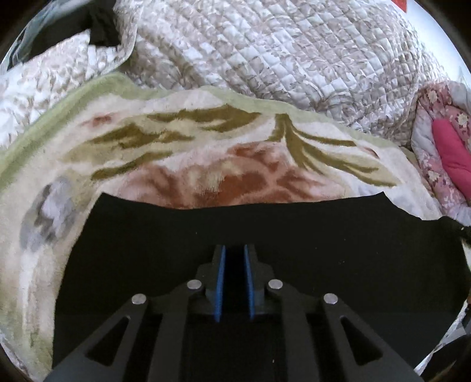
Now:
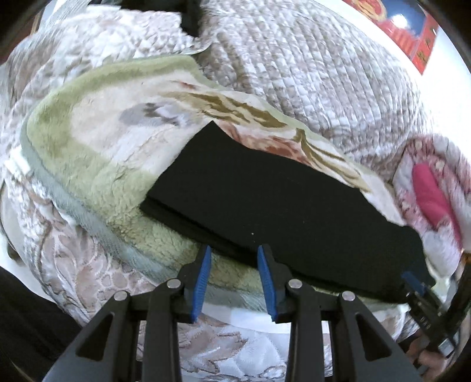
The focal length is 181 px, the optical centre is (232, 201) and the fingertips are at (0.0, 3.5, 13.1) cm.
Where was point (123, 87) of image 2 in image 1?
[22, 176]
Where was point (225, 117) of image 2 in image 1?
[141, 159]
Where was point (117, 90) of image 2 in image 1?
[16, 186]
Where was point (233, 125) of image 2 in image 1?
[156, 166]
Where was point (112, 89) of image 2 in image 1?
[9, 189]
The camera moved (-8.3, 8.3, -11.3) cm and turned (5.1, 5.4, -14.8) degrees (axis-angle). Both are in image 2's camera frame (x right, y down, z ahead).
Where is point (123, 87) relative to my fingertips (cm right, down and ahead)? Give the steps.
Same point in image 1: (22, 176)
Lens distortion: too large to triangulate
Depth by eye: about 18.9 cm
Right of the camera: about -16.0 cm
Down from the camera: about -16.8 cm
Offset = (right, down, depth) - fingertips = (-16.0, -16.8, 18.9) - (0.0, 3.5, 13.1) = (-16.0, -20.3, 5.8) cm
Would the fingertips close on that exact spot? no
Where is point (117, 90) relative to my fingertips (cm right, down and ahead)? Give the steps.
Same point in image 1: (16, 186)
Lens distortion: too large to triangulate
Depth by eye: about 17.9 cm
Right of the camera: about -16.1 cm
Down from the camera: about -15.7 cm
Offset = (right, down, depth) - fingertips = (-16.1, -15.7, 17.9) - (0.0, 3.5, 13.1) = (-16.1, -19.2, 4.8) cm
Would the fingertips close on that exact spot? no
